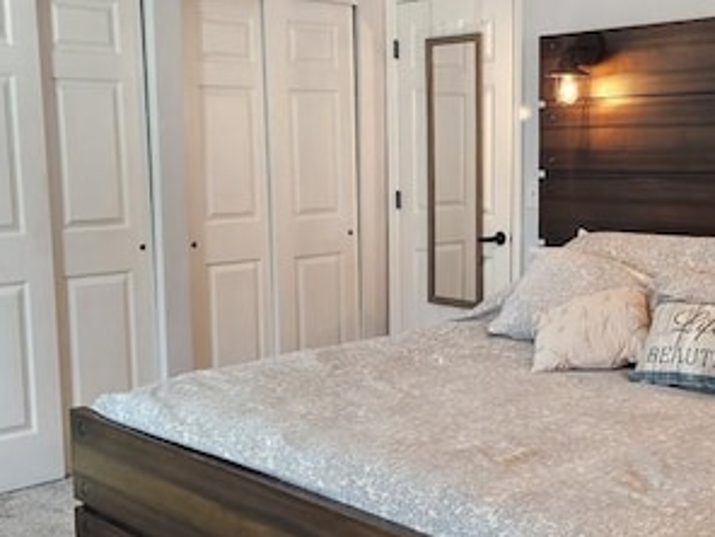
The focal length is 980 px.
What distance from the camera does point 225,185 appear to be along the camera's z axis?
174 inches

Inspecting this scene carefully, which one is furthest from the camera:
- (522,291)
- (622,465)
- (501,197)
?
(501,197)

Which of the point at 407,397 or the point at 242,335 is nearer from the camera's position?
the point at 407,397

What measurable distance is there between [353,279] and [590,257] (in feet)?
5.79

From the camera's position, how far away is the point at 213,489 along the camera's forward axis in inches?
91.4

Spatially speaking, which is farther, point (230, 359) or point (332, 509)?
point (230, 359)

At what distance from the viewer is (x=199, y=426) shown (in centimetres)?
246

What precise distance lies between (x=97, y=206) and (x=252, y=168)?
0.76 m

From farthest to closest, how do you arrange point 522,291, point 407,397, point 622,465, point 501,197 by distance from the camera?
point 501,197, point 522,291, point 407,397, point 622,465

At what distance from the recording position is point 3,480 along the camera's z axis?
3885 mm

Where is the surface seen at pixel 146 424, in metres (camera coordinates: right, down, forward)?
(-0.55, 0.41, 2.61)

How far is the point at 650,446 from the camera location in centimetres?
206

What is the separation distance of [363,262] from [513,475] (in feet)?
9.99

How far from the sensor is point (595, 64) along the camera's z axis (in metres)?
3.76

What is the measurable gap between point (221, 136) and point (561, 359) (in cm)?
213

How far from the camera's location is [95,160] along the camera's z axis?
159 inches

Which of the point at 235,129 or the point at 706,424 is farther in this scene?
the point at 235,129

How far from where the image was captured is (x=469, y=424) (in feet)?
7.52

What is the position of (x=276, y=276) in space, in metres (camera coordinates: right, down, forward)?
(-0.37, 0.04, 4.62)

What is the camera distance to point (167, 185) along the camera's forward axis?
4.19 meters

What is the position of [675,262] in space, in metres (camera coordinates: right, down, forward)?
(1.07, -0.02, 3.20)

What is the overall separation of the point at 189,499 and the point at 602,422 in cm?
102

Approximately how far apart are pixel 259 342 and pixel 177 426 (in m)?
2.08
